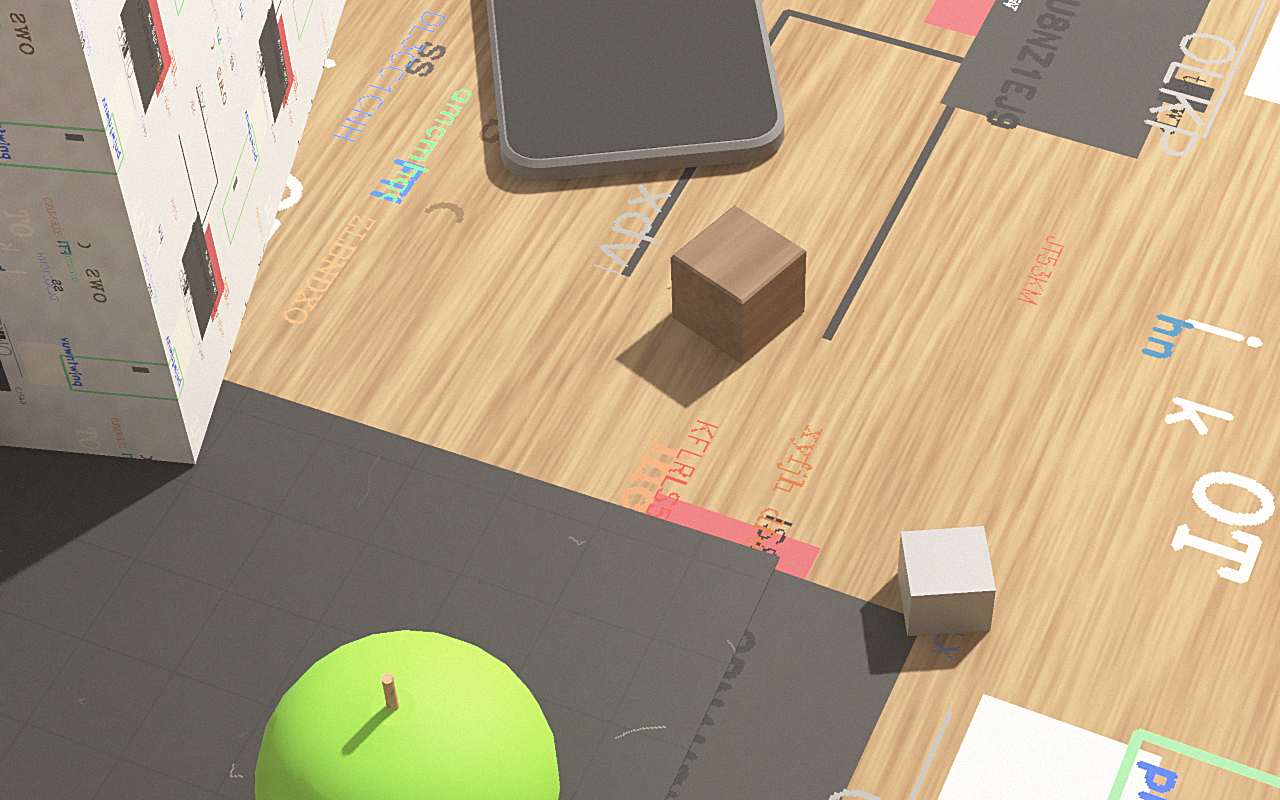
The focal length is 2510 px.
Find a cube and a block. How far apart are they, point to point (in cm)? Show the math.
Cube: pixel (738, 284), depth ≈ 61.3 cm
Block: pixel (946, 581), depth ≈ 56.4 cm
Gap across the image ≈ 8.2 cm
Depth gap = 61.3 - 56.4 = 4.9 cm
Straight-line distance = sqrt(gap across the image^2 + depth gap^2) = sqrt(8.2^2 + 4.9^2) = 9.6 cm
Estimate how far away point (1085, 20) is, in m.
0.70
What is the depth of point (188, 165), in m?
0.58
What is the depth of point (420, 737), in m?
0.49
